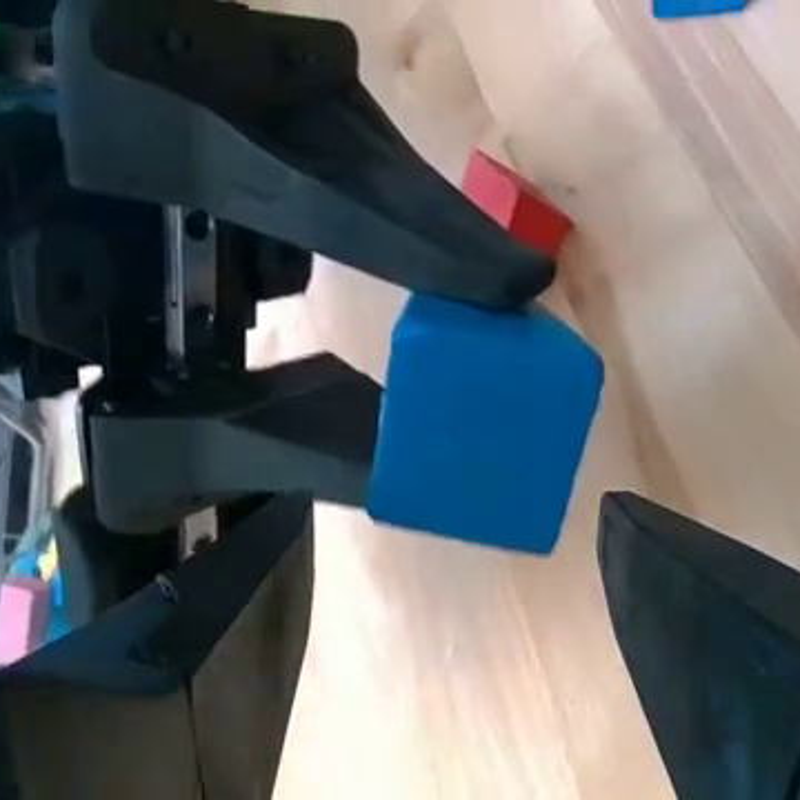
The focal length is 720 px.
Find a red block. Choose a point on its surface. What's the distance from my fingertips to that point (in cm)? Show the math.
Where the fingertips would meet: pixel (463, 533), depth ≈ 11.0 cm
Red block: pixel (496, 190), depth ≈ 21.2 cm
Ahead = object depth - fingertip depth = 21.2 - 11.0 = 10.2 cm
Right of the fingertips ≈ 1.9 cm
Down from the fingertips ≈ -8.3 cm
Straight-line distance = √(ahead² + right² + down²) = √(10.2² + 1.9² + (-8.3)²) = 13.3 cm
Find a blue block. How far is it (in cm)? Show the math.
Pixel: (496, 374)
Edge pixels: (463, 538), (506, 313)
Size in the image = √((506 - 463)² + (538 - 313)²) = 229 px
Real size ≈ 3.1 cm
Distance from the camera = focal length × real size / size in the image = 720 × 3.1 / 229 = 9.7 cm
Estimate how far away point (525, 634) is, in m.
0.20
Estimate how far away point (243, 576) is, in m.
0.08
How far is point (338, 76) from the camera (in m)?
0.14
